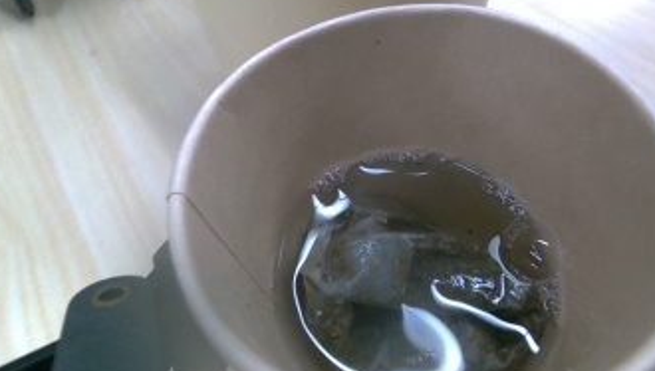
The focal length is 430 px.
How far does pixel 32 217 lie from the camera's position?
206 mm

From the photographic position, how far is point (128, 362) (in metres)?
0.058

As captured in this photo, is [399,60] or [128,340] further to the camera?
[399,60]

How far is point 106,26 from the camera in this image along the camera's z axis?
29.4cm

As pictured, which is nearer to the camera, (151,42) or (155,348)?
(155,348)

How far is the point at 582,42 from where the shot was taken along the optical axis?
251 millimetres

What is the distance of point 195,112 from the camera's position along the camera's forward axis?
9.40 inches

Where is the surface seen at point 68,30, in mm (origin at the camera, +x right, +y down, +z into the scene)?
(-170, -102, 295)

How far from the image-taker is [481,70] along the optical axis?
117 millimetres

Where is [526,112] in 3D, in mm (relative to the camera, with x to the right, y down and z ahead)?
(54, -20, 113)

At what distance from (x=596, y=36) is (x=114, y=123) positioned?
28.8 centimetres

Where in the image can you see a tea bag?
(380, 274)

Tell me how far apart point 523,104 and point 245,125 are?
0.242 ft

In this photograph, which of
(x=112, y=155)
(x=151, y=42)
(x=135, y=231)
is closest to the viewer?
(x=135, y=231)

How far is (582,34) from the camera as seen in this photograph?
0.841 ft

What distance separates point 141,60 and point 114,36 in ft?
0.118

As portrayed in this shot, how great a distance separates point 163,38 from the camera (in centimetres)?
28.2

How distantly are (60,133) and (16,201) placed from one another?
0.141ft
